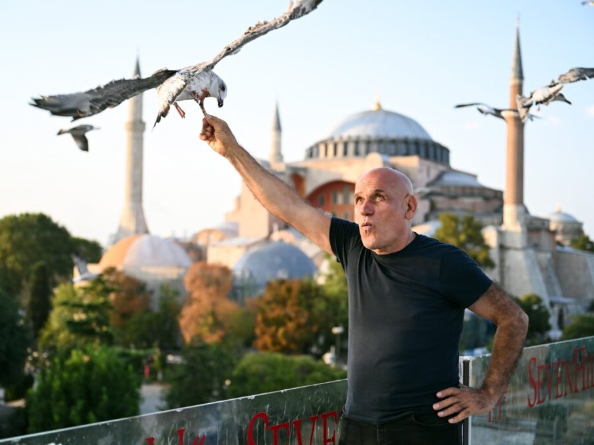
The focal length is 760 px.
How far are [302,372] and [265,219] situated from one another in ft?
68.3

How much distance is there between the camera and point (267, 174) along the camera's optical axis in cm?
257

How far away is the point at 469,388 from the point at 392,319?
1.02 feet

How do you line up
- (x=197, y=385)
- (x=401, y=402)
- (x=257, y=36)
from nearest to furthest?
(x=401, y=402) → (x=257, y=36) → (x=197, y=385)

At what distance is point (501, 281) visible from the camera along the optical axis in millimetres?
30968

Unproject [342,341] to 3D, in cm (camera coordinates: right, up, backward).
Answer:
(140, -370, -2367)

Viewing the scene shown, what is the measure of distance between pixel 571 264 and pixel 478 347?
1257 cm

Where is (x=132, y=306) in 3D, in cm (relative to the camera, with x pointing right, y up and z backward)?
(-596, -305, -2773)

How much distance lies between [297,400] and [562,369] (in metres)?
1.51

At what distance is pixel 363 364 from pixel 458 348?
0.99 ft

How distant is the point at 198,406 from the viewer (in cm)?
211

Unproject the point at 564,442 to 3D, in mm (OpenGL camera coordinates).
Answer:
(1200, -984, -3415)

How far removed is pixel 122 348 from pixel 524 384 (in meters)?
20.0

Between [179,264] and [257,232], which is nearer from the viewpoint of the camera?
[179,264]

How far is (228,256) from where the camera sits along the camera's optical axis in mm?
34856

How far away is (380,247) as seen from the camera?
86.6 inches

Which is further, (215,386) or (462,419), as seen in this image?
(215,386)

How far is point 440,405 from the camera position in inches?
83.0

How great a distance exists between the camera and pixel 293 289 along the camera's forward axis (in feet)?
73.0

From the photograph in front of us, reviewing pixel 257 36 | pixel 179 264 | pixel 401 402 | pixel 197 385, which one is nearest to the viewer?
pixel 401 402

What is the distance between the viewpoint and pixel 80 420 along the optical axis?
15.0m

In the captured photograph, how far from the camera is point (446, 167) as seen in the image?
42.3 metres

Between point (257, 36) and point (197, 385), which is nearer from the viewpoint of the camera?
point (257, 36)
